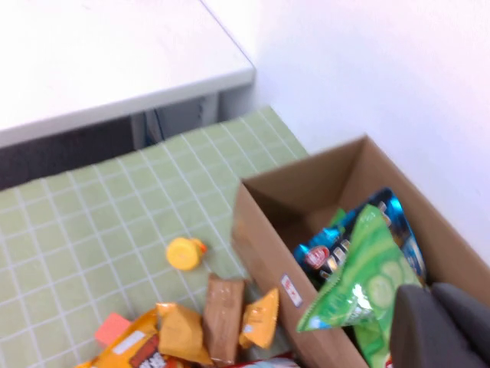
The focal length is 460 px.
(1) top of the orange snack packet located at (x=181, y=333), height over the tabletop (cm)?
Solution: 5 centimetres.
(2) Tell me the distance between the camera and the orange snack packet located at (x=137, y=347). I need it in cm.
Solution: 53 centimetres.
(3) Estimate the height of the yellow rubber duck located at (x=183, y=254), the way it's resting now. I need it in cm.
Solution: 4 centimetres.
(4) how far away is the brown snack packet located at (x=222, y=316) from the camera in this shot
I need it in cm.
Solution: 59 centimetres.
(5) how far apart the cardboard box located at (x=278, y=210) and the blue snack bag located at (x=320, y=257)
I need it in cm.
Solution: 13 centimetres.
